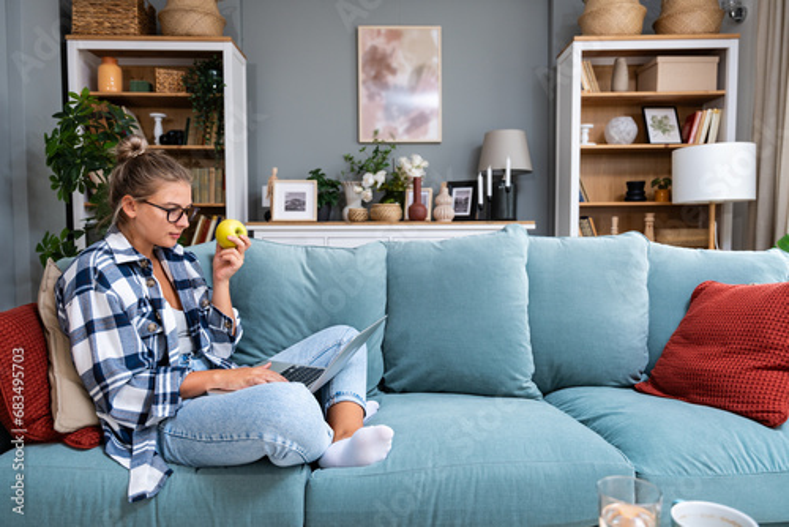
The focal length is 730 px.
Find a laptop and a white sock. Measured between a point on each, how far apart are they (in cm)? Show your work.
Laptop: pixel (317, 371), depth ≈ 180.3 cm
White sock: pixel (358, 448), depth ≈ 164.1 cm
Difference across the image ≈ 18.5 cm
Depth difference = 180.3 − 164.1 = 16.2 cm
Total distance = √(difference across the image² + depth difference²) = √(18.5² + 16.2²) = 24.6 cm
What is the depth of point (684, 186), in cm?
314.7
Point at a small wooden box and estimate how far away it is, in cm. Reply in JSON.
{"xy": [679, 74], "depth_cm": 358.8}
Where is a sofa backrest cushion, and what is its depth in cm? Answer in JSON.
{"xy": [305, 295], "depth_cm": 207.2}
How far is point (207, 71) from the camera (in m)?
3.56
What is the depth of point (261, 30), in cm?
395.8
